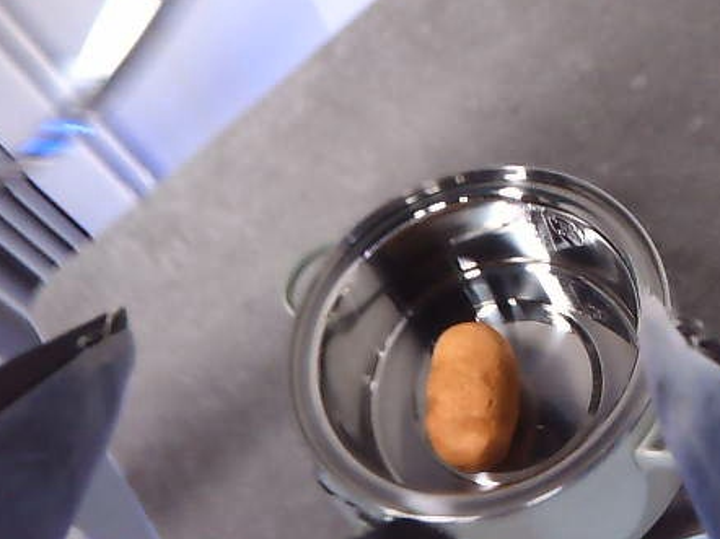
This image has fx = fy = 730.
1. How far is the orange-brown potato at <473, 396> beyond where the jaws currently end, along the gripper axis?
Roughly 0.249 metres
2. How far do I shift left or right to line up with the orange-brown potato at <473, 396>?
0.049 metres right
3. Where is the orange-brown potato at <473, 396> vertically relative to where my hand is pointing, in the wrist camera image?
0.204 metres down
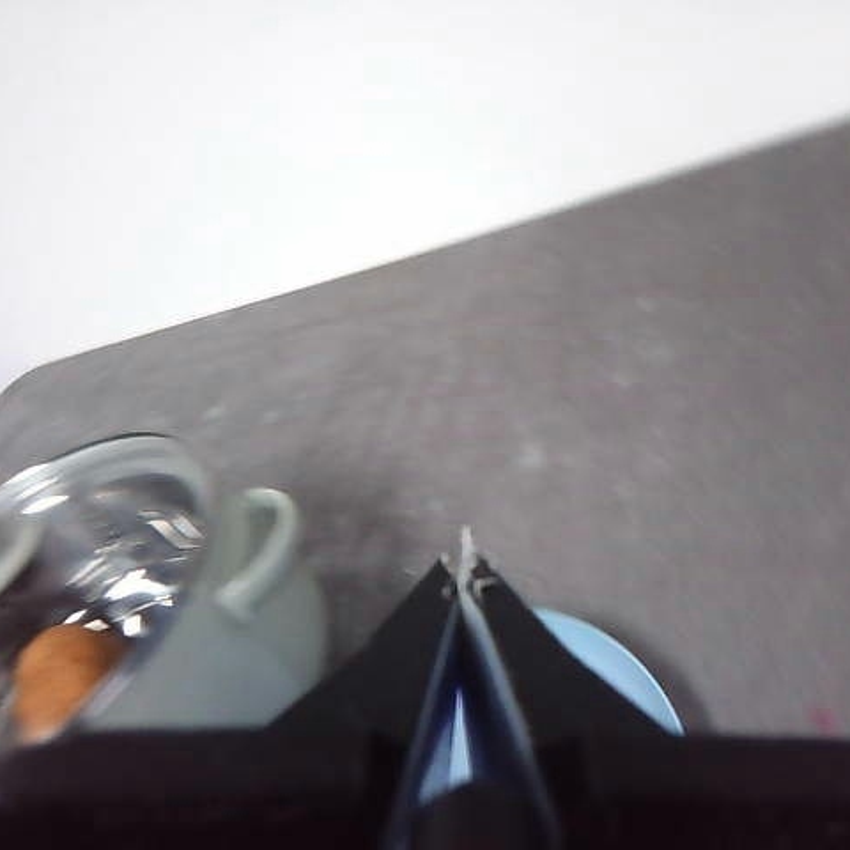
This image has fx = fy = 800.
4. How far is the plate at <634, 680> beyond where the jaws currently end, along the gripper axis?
Roughly 0.188 metres
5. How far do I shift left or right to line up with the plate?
0.081 metres right
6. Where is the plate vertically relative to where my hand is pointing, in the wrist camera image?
0.174 metres down
